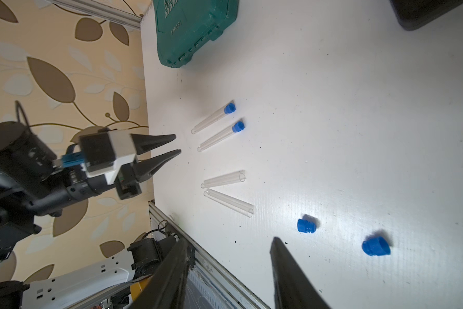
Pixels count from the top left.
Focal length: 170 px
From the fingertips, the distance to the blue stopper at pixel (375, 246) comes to 18.2 centimetres.
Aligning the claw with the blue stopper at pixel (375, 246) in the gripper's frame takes 15.5 centimetres to the right and 7.7 centimetres down.
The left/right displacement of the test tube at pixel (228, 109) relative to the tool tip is 0.4 centimetres to the right.
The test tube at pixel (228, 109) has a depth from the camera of 32.1 centimetres.
